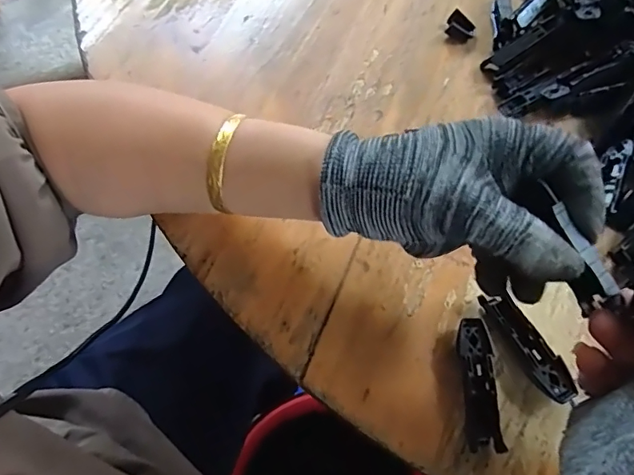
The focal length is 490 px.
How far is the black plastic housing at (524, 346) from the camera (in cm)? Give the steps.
Edges: (483, 295), (570, 401)
Physical size ≈ 7.7 cm
Size in pixels = √((570 - 483)² + (401 - 295)²) = 137 px
Depth = focal length · physical size / size in pixels = 490 · 7.7 / 137 = 27.5 cm
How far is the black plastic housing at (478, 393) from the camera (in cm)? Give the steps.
Edges: (476, 317), (497, 453)
Physical size ≈ 7.5 cm
Size in pixels = √((497 - 476)² + (453 - 317)²) = 138 px
Depth = focal length · physical size / size in pixels = 490 · 7.5 / 138 = 26.6 cm
